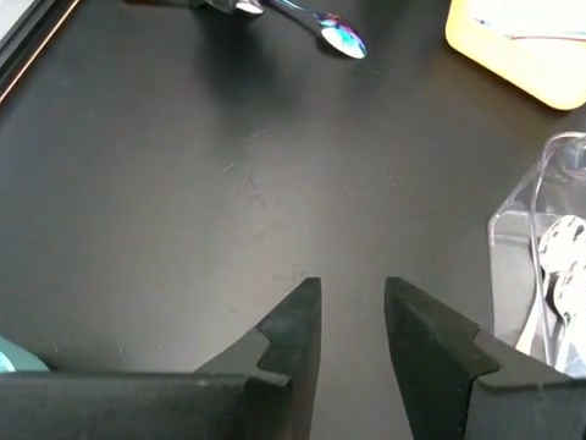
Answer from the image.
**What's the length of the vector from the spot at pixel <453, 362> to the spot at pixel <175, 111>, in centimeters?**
About 40.0 cm

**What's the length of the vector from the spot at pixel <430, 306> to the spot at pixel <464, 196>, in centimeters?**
About 32.7 cm

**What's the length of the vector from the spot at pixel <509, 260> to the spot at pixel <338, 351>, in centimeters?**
About 17.9 cm

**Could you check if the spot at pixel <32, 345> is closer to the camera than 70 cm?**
Yes

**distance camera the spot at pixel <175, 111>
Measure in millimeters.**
About 411 mm

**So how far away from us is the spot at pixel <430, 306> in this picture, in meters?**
About 0.084 m

